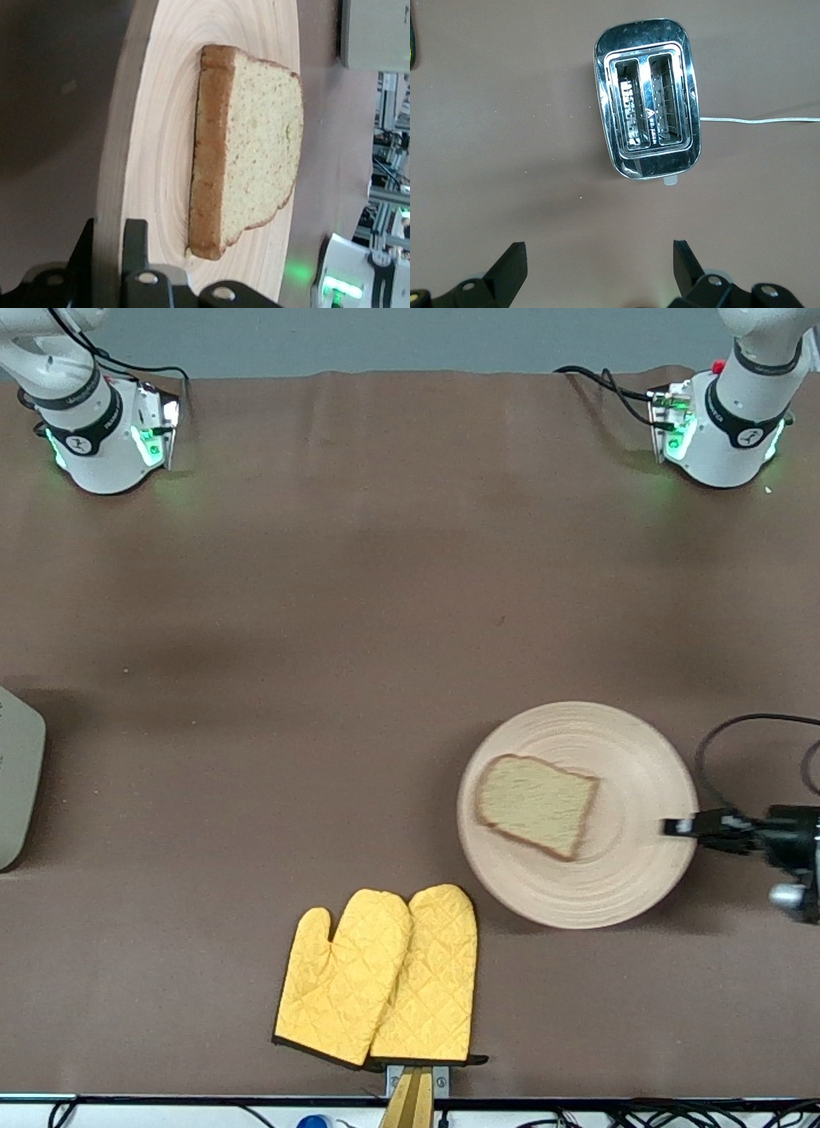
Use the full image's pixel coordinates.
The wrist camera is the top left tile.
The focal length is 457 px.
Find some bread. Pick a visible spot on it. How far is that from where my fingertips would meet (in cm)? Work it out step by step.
Where the fingertips would meet: at (113, 263), depth ≈ 16.4 cm
Bread: at (256, 145), depth ≈ 25.7 cm
Ahead = object depth - fingertip depth = 25.7 - 16.4 = 9.3 cm
Right of the fingertips ≈ 7.5 cm
Down from the fingertips ≈ -3.2 cm
Straight-line distance = sqrt(ahead^2 + right^2 + down^2) = sqrt(9.3^2 + 7.5^2 + (-3.2)^2) = 12.4 cm
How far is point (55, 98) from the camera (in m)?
0.284
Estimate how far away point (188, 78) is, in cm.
22.4
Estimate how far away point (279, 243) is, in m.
0.322
